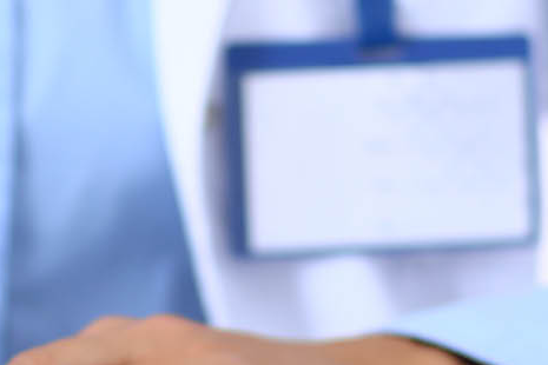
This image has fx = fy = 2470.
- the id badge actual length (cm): 12.3
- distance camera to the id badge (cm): 98.7
